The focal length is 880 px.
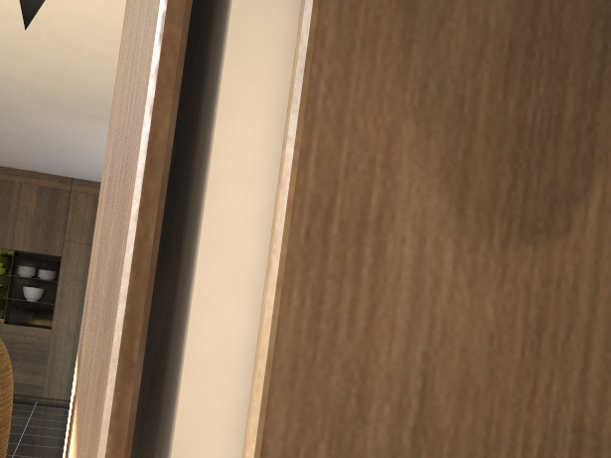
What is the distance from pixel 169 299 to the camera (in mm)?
490

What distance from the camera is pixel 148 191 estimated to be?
385mm

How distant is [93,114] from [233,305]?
6.89 meters

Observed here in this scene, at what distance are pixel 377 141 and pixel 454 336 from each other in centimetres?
9

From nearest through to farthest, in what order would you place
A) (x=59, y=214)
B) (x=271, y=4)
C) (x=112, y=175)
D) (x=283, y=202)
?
(x=283, y=202) < (x=271, y=4) < (x=112, y=175) < (x=59, y=214)

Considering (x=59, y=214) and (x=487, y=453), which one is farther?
(x=59, y=214)

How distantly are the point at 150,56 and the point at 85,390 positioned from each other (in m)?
0.44

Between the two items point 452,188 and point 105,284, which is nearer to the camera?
point 452,188

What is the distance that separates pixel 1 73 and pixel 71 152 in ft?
9.10

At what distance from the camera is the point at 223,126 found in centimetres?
40

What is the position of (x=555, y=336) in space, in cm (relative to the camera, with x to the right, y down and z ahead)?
(12, 5, 41)

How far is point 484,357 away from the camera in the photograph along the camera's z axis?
1.32 feet

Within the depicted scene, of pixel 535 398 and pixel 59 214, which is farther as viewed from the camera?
pixel 59 214

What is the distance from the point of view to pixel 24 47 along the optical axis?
5.42 meters

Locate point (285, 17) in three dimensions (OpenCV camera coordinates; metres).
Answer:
(-0.01, -0.10, 0.41)

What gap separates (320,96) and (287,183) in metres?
0.04

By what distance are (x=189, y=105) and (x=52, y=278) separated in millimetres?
10786

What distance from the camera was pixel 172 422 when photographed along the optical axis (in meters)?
0.40

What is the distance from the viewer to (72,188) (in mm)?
10508

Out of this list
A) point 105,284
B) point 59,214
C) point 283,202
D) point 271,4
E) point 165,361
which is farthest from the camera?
point 59,214

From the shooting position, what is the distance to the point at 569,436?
0.41m

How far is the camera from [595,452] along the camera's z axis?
0.41 metres

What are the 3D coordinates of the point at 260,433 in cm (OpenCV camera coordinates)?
(-2, 9, 37)
